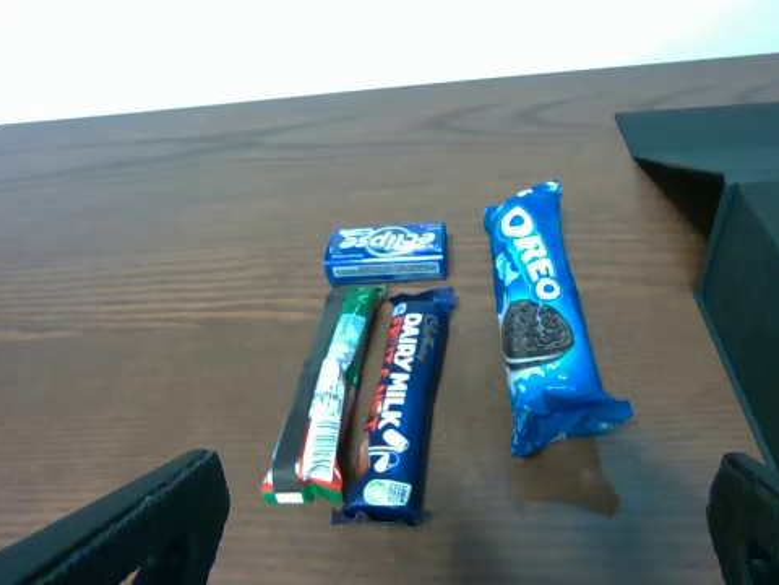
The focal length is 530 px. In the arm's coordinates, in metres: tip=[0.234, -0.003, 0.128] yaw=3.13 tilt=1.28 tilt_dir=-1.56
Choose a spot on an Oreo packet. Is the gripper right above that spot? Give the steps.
Oreo packet: pixel (562, 403)
Going straight down, the gripper lands: below the image
Gap right in the image ~ 0.035 m
Gap up in the image ~ 0.088 m
Image right, in the arm's axes = (cos(yaw), sin(yaw)) = (cos(3.13), sin(3.13)) = (-1.000, 0.012)
Image up, in the arm's axes = (-sin(yaw), cos(yaw)) = (-0.012, -1.000)
Move = gap right * image right + gap up * image up = 0.035 * (-1.000, 0.012) + 0.088 * (-0.012, -1.000) = (-0.036, -0.088) m
Goal = tip + move = (0.234, -0.003) + (-0.036, -0.088) = (0.198, -0.091) m
Length of the move = sqrt((-0.036)**2 + (-0.088)**2) = 0.095 m
Lined up (within 0.02 m)? 0.095 >= 0.02, so no
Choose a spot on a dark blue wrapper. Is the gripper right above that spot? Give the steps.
Dark blue wrapper: pixel (385, 489)
Going straight down, the gripper lands: below the image
Gap right in the image ~ -0.043 m
Gap up in the image ~ 0.062 m
Image right, in the arm's axes = (cos(yaw), sin(yaw)) = (cos(3.13), sin(3.13)) = (-1.000, 0.012)
Image up, in the arm's axes = (-sin(yaw), cos(yaw)) = (-0.012, -1.000)
Move = gap right * image right + gap up * image up = -0.043 * (-1.000, 0.012) + 0.062 * (-0.012, -1.000) = (0.042, -0.063) m
Goal = tip + move = (0.234, -0.003) + (0.042, -0.063) = (0.276, -0.066) m
Length of the move = sqrt(0.042**2 + (-0.063)**2) = 0.076 m
Lined up (within 0.02 m)? 0.076 >= 0.02, so no
